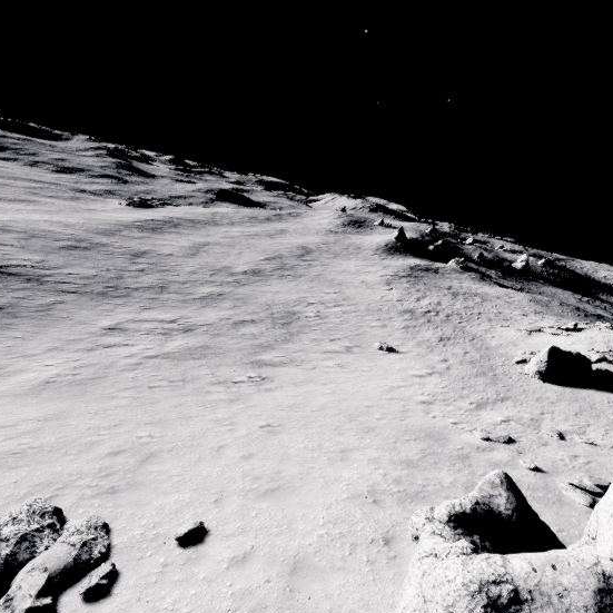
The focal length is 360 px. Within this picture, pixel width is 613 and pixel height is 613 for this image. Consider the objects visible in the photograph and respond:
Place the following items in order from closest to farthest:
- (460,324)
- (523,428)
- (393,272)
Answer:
(523,428) < (460,324) < (393,272)

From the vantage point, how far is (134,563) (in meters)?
6.78

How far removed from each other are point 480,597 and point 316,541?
4.01m

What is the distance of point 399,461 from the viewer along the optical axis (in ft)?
38.7

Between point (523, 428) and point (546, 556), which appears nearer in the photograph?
point (546, 556)

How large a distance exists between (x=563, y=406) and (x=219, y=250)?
170 feet

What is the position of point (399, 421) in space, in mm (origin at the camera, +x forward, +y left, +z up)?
(15358, -3995, -4956)

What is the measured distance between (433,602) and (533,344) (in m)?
29.5

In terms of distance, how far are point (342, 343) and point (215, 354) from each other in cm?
1059

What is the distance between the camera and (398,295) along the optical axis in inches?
1789

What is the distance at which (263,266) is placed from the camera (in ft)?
173

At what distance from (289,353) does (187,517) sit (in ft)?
55.2

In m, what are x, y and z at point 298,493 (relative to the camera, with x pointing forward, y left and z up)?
(9.49, 0.23, -5.11)

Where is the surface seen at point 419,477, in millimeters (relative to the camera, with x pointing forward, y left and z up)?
(10850, -3448, -5250)

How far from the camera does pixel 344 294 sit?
44014 millimetres

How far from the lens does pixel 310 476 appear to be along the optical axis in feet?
33.9

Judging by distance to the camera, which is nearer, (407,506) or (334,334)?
(407,506)

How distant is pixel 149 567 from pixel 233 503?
8.24 ft

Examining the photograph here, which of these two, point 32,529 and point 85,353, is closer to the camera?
point 32,529

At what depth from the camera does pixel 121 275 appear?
123 feet

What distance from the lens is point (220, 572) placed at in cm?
671

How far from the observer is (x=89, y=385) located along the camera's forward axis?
53.5ft

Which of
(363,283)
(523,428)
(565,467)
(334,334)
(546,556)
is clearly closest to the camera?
(546,556)
